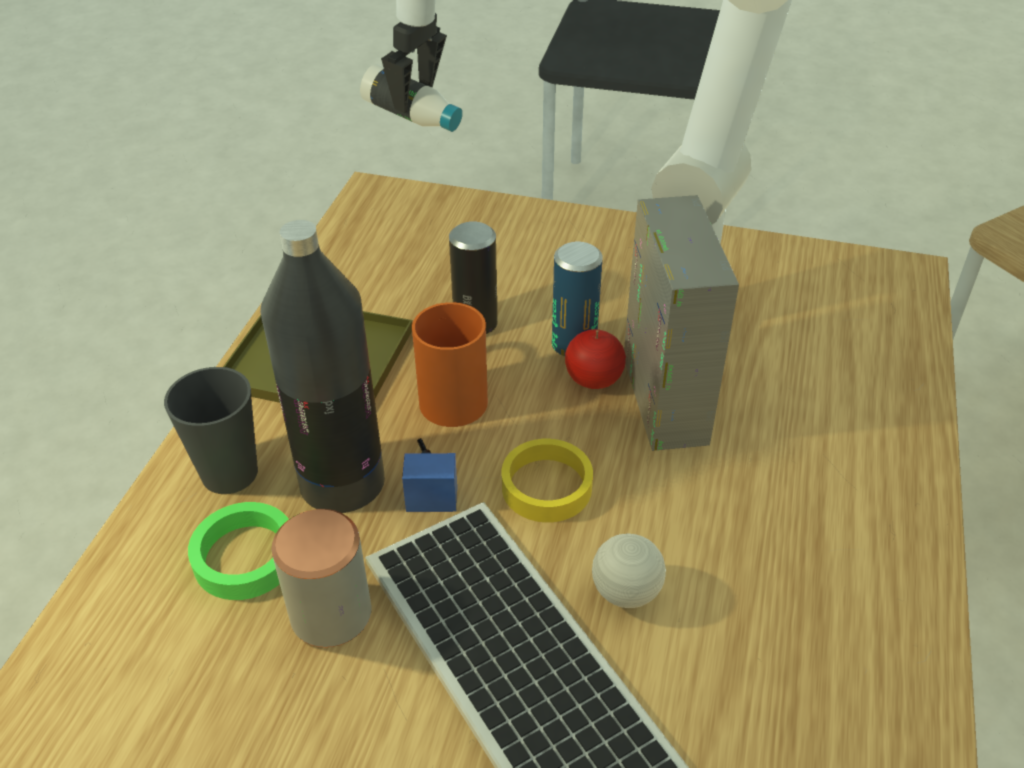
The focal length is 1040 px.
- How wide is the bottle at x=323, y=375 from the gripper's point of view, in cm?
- My estimate is 8.4 cm.
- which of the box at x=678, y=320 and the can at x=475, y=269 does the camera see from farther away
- I think the can.
